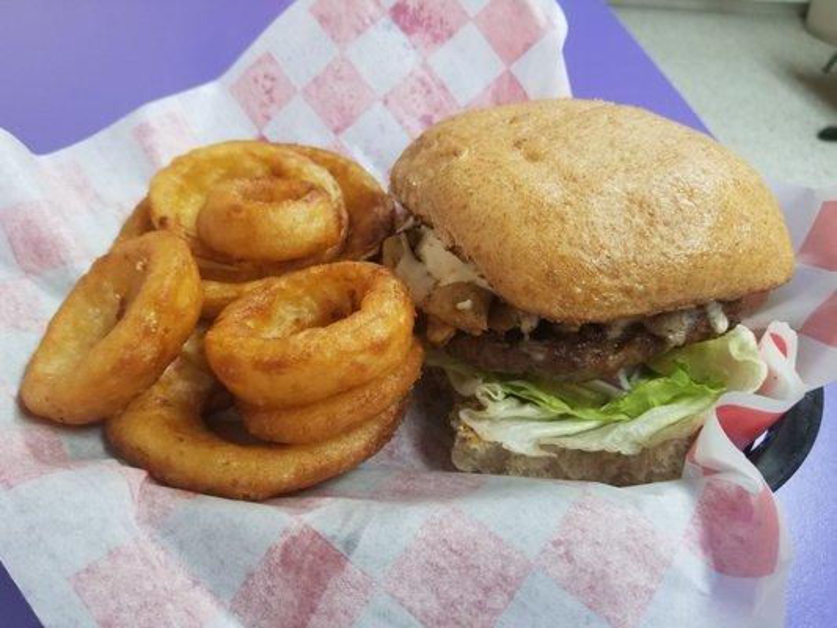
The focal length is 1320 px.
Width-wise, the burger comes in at 0.119 metres.
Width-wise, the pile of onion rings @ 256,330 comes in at 0.113 metres.
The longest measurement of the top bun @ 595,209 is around 0.116 metres.
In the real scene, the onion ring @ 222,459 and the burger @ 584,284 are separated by 0.113 metres, point to point.
